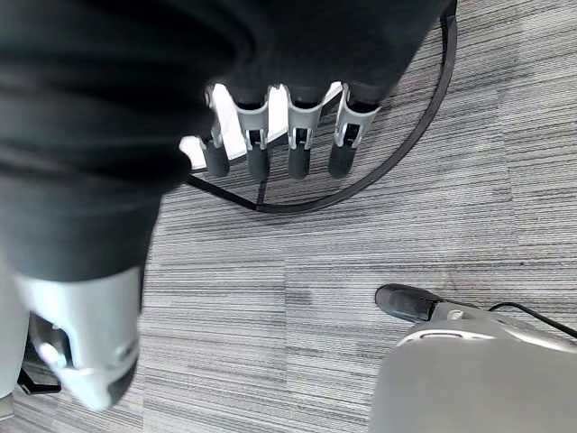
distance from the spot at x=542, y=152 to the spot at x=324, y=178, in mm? My estimate is 375 millimeters.
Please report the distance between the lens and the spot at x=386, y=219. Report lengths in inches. 22.4 inches.
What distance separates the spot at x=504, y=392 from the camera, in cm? It's roughly 11.5 centimeters from the lens.
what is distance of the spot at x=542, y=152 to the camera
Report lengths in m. The camera is 0.484 meters from the spot at x=542, y=152.
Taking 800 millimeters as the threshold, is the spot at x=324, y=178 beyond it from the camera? no
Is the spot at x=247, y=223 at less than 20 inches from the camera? no
